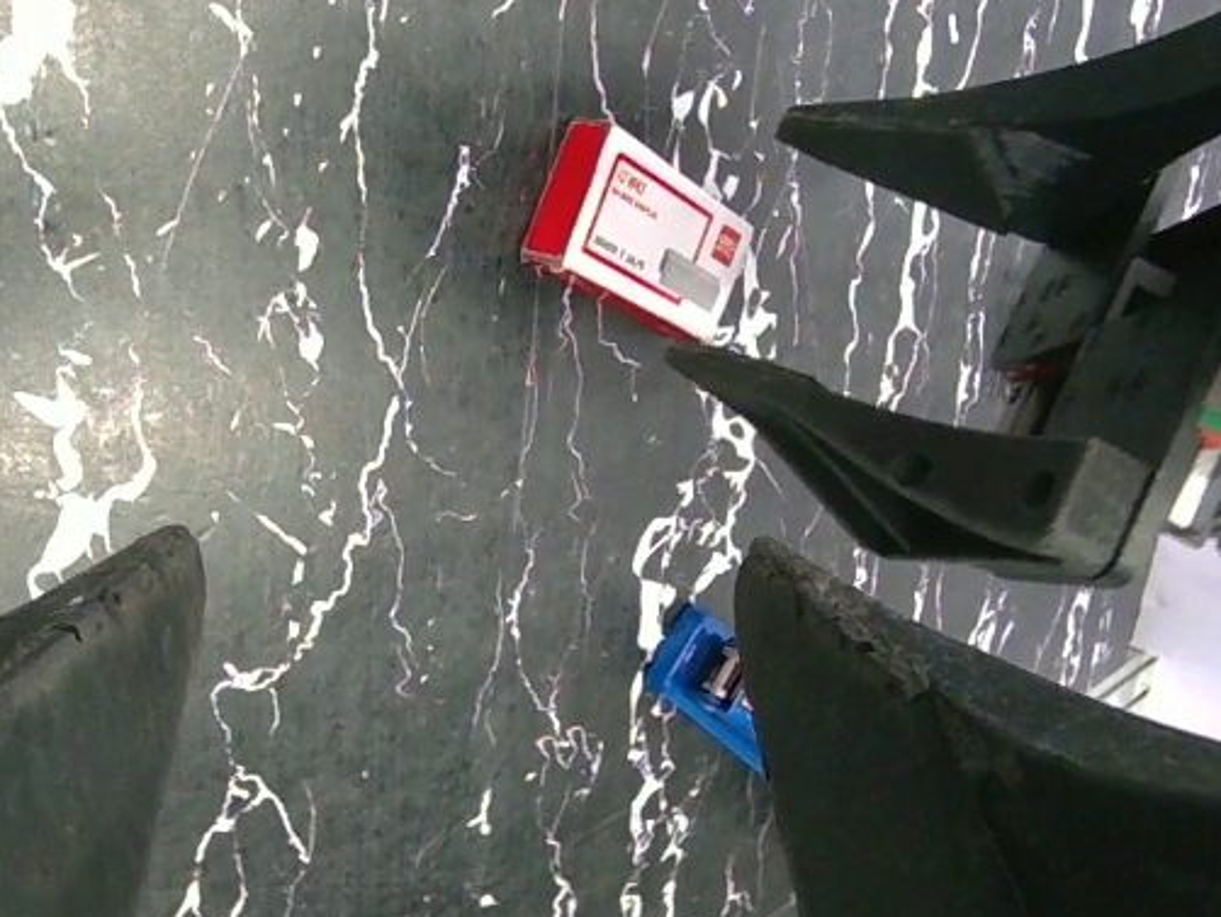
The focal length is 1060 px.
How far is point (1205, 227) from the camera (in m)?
0.226
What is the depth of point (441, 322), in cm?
25.8
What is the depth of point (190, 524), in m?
0.228
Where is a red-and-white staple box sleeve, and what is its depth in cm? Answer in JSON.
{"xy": [640, 239], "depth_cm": 27.3}
